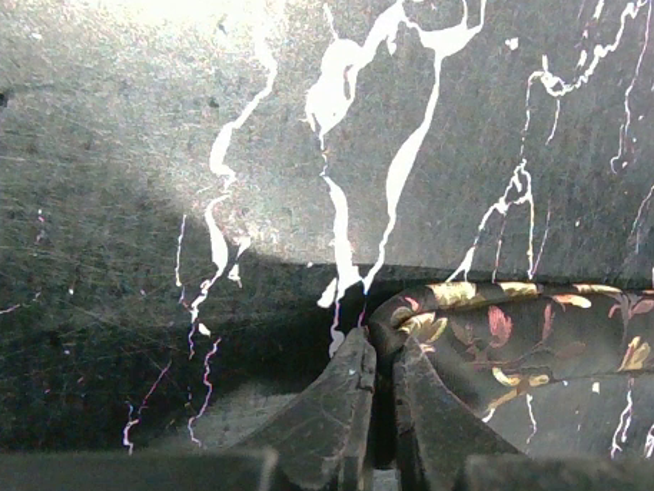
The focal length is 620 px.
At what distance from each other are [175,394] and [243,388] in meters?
0.017

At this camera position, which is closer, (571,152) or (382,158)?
(382,158)

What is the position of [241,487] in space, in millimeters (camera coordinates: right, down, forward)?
(-5, 13, 34)

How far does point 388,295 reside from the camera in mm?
164

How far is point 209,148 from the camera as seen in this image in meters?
0.126

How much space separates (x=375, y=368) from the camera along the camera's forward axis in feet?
0.386

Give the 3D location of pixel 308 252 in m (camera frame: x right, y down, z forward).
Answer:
(-0.004, 0.002, 0.146)

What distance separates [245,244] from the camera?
0.448ft

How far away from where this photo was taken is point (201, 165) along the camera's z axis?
0.126m

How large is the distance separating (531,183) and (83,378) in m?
0.132

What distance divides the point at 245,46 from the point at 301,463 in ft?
0.274

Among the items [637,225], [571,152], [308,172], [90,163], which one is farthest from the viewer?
[637,225]

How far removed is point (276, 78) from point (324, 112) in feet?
0.045

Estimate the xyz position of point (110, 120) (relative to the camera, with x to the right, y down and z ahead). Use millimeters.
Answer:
(-38, -22, 115)

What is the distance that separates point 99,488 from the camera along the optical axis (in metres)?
0.033

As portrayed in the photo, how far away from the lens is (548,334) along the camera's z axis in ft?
0.601

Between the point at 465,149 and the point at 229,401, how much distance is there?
0.088 m

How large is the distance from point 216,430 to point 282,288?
0.037 metres

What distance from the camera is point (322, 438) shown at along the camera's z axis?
0.268 feet

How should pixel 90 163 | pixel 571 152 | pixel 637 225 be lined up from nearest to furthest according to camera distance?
pixel 90 163, pixel 571 152, pixel 637 225

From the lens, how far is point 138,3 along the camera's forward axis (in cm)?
11.2

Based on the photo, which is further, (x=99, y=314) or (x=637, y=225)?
(x=637, y=225)
